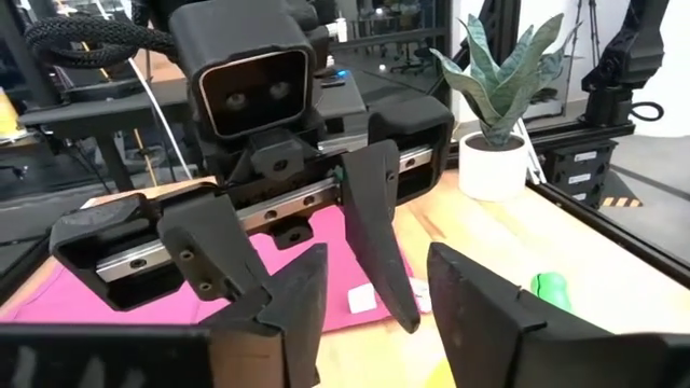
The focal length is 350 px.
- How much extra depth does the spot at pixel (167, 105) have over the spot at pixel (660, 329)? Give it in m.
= 0.498
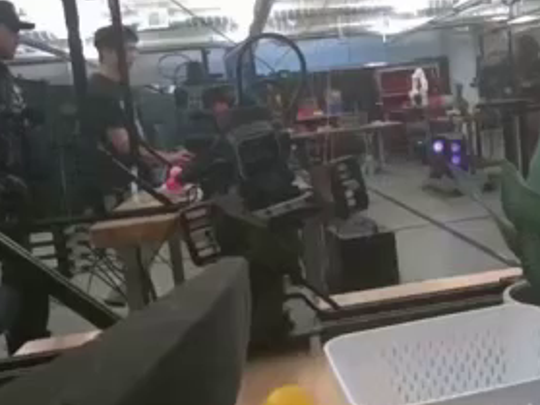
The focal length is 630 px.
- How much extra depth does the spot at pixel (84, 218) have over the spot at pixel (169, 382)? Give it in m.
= 2.132
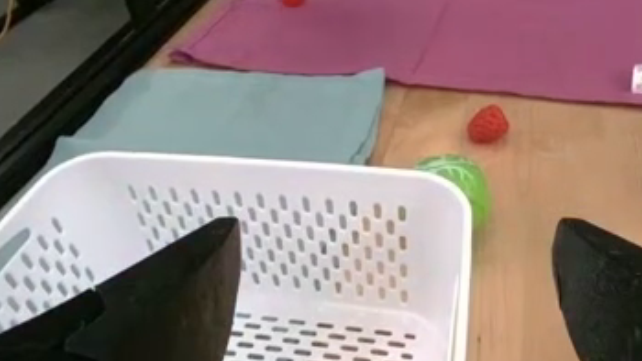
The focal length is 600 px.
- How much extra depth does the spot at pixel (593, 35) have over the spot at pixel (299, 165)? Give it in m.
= 0.212
